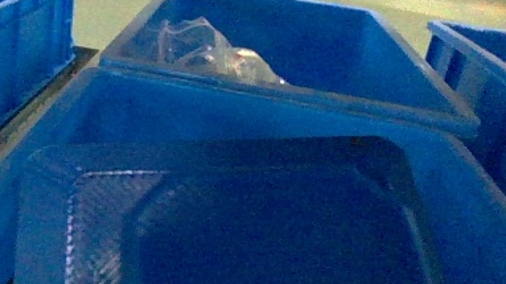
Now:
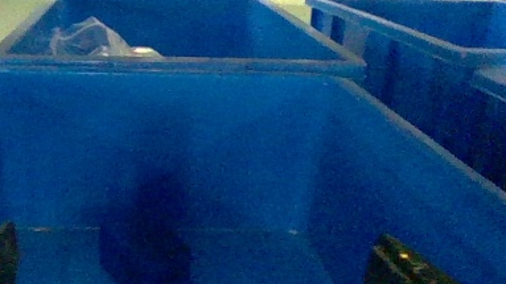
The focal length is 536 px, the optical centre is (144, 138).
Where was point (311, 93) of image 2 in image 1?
[413, 144]
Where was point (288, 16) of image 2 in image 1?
[404, 45]
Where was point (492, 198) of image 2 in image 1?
out of view
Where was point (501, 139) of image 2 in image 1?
out of view
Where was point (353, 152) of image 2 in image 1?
[446, 216]
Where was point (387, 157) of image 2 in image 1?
[482, 234]
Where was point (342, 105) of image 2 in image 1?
[445, 164]
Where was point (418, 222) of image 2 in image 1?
out of view
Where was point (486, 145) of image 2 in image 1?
out of view
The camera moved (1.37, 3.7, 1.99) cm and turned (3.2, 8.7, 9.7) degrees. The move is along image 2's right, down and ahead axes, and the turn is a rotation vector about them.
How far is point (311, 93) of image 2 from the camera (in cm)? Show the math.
In image 1: (413, 144)
Lens distortion: small
Corrected for the turn = (413, 144) rotated by (-3.2, -8.7, -9.7) degrees = (318, 137)
Shift in y = 137 - 93 = 44 px
Pixels from centre = 137 - 138 = -1 px
Depth = (focal length * move down - pixels from centre * move ahead) / shift = (536 * 3.7 - (-1) * 1.99) / 44 = (1983.2 - (-1.99)) / 44 = 1985.19 / 44 = 45.1 cm
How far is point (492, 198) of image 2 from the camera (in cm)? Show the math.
In image 1: out of view, so can't triangulate
Estimated depth: about 26.3 cm
